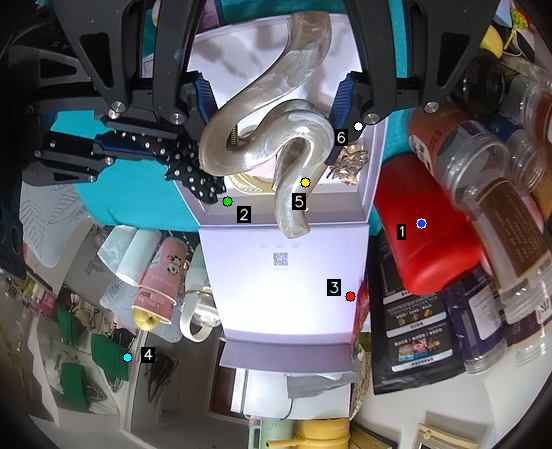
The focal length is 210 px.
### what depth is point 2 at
29.8 cm.

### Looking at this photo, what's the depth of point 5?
10.4 cm.

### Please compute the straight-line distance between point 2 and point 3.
22.2 cm.

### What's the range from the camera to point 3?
27.0 cm.

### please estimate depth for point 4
111.8 cm.

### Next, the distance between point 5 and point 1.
14.2 cm.

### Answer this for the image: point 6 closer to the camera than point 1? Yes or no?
Yes.

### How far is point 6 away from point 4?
204.1 cm.

